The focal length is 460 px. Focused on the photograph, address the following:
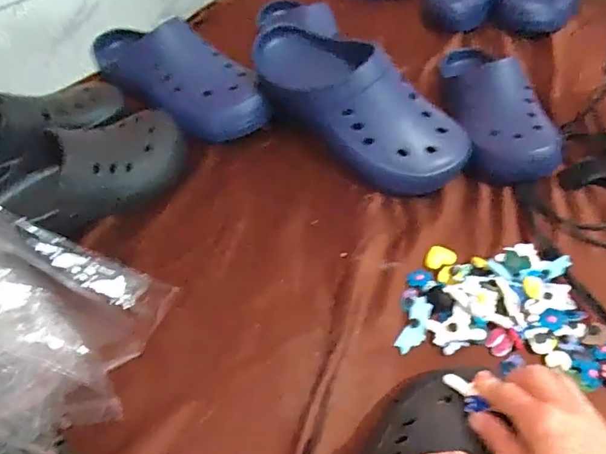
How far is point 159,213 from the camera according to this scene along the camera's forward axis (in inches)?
22.08

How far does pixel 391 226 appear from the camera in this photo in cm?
55.2

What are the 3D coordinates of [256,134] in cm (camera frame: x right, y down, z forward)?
(-6.5, -13.0, 66.8)

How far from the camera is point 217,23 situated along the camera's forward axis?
840 millimetres

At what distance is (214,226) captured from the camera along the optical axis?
55.6 cm

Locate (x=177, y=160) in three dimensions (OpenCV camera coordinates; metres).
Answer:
(-0.159, -0.083, 0.599)

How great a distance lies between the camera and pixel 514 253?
514mm

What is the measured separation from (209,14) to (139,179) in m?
0.438

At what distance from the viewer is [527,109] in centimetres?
55.9

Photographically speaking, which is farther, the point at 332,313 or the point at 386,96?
the point at 386,96

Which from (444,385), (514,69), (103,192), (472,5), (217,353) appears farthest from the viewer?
(472,5)

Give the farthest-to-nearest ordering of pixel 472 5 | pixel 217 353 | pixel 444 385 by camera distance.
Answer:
pixel 472 5, pixel 217 353, pixel 444 385

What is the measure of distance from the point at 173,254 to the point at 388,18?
0.579 meters

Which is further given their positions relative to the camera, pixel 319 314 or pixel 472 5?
pixel 472 5

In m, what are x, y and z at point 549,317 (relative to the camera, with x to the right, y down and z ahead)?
(0.250, 0.092, 0.460)

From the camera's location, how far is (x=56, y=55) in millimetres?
1495

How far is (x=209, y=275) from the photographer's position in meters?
0.516

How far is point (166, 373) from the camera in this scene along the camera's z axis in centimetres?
44.5

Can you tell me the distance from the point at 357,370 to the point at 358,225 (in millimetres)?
179

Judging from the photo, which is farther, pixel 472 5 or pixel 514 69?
pixel 472 5

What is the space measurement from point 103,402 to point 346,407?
0.722 feet

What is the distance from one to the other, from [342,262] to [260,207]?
0.131m

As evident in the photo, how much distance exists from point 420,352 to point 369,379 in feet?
0.194
